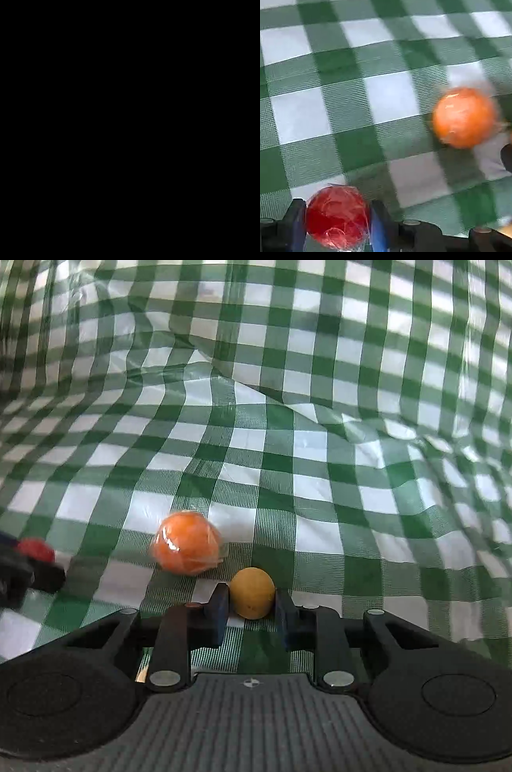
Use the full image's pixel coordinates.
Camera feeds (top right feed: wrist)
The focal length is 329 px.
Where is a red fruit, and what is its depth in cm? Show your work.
Location: (337, 217)
Edge pixels: (337, 184), (337, 251)
Apparent size = 251 − 184 = 67 px
Actual size ≈ 3.0 cm
Depth = focal length × actual size ÷ apparent size = 329 × 3.0 ÷ 67 = 14.7 cm
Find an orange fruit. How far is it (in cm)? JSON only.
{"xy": [465, 117], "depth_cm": 18.0}
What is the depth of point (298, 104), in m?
0.20
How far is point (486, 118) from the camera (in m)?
0.18
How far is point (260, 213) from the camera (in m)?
0.17
